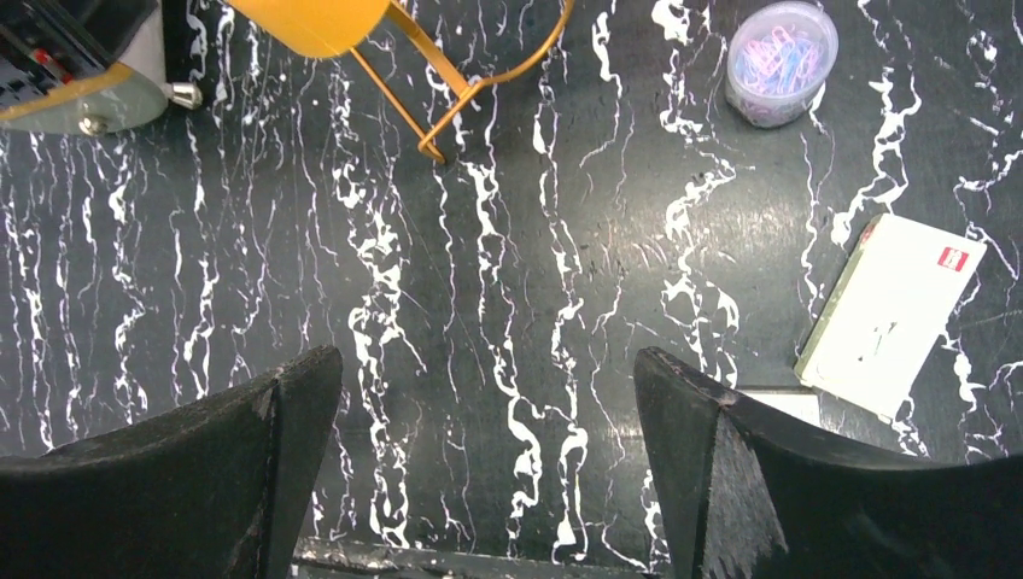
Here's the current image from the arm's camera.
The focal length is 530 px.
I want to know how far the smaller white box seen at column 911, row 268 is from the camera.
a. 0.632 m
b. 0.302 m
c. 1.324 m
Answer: b
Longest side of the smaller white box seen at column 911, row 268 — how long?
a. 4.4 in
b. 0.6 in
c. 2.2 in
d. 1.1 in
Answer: a
